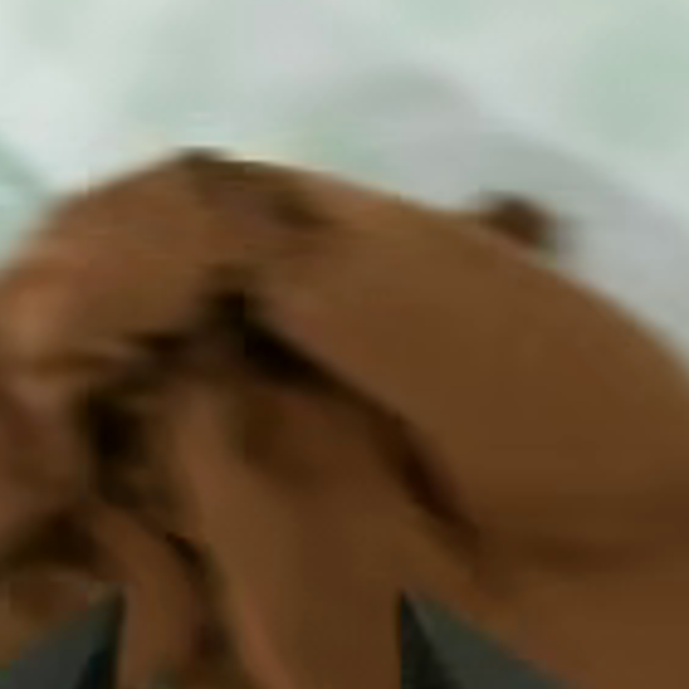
### Is it the case that the surface at (51,676) is closer to the camera than the surface at (461,168)? Reply YES or NO.
YES

### How far off is the surface at (437,173) from the surface at (618,85)?
Close to 6.1 cm.

### distance camera the surface at (437,168)
It's roughly 36.7 cm from the lens.

### Please report the distance between the lens and the surface at (432,632).
Looks like 17.4 cm.

### How far would I have to move to get from the surface at (437,168) to the surface at (461,168) in a straight line?
It's about 0.8 cm.

### How far apart, point to point, are the surface at (432,632) and the surface at (388,90)?
That's roughly 23.8 cm.

### Along the viewing direction, how far away is the surface at (437,173)?
Estimated at 36.7 cm.

### Does the surface at (388,90) fall at a range of less than 20 cm from the camera? Reply YES or NO.
NO

